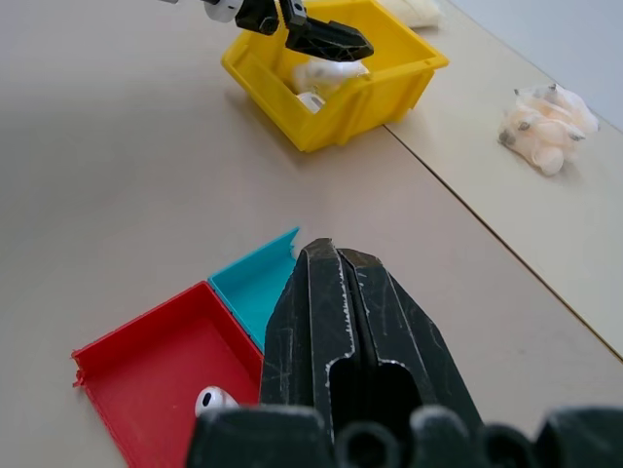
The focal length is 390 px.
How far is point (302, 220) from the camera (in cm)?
29.7
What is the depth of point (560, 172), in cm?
44.3
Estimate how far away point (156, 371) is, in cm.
20.4
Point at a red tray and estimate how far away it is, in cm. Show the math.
Position in the image: (143, 374)
Edge pixels: (105, 424), (242, 329)
Size in pixels = √((242 - 105)² + (424 - 329)²) = 167 px
True size ≈ 7.8 cm
Depth = focal length × true size / size in pixels = 390 × 7.8 / 167 = 18.2 cm
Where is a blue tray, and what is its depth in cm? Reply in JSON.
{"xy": [249, 287], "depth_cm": 24.8}
